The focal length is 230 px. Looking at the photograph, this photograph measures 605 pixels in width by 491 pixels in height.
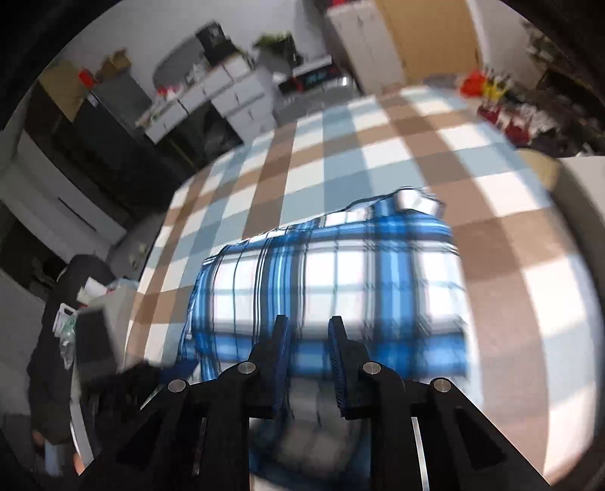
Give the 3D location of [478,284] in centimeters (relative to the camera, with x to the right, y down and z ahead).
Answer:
(12.9, 1.8, 15.0)

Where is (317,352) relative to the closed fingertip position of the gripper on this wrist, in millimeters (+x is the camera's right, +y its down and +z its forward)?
(2, 25, 21)

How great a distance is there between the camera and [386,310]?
14.4cm

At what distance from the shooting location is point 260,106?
3.785ft

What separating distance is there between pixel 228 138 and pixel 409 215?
161.5 centimetres

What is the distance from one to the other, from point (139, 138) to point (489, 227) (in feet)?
6.262

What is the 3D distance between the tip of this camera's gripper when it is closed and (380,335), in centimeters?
4.4

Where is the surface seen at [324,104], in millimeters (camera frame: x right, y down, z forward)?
(60, -753, 952)

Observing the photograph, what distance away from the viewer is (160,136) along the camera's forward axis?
3.861ft

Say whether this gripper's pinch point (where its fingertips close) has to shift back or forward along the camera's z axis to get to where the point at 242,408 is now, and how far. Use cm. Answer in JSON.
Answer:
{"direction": "back", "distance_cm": 7.2}

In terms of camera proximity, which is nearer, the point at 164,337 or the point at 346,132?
the point at 164,337

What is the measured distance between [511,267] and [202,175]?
2.027ft

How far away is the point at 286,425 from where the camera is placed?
13.6 cm

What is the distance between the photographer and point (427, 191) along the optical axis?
21.4 cm

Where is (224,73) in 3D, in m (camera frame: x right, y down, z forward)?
(-0.493, -1.059, 0.944)

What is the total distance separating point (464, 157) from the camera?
0.706ft

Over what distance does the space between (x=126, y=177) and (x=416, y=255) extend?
2.133m

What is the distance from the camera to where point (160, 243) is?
0.424 meters

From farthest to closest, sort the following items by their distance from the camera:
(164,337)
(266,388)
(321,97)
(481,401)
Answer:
1. (321,97)
2. (164,337)
3. (481,401)
4. (266,388)

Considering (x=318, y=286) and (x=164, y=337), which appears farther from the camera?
(x=164, y=337)

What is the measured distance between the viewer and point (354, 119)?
0.359 meters

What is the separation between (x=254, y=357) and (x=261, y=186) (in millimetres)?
315

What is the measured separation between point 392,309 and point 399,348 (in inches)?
1.01

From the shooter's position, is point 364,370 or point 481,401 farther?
point 481,401

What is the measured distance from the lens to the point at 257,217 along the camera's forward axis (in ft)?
1.015

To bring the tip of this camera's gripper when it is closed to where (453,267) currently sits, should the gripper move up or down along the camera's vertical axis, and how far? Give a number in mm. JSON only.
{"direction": "up", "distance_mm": 33}

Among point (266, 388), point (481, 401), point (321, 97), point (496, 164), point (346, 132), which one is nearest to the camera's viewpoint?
point (266, 388)
